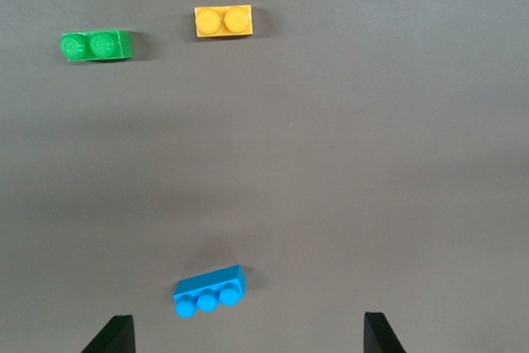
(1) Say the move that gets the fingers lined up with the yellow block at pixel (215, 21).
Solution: left by 5.5 cm, up by 20.3 cm
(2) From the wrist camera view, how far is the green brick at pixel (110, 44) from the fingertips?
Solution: 37.2 cm
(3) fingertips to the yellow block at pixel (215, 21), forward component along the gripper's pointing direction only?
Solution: 27.2 cm
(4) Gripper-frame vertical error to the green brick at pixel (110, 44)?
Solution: up by 18.1 cm
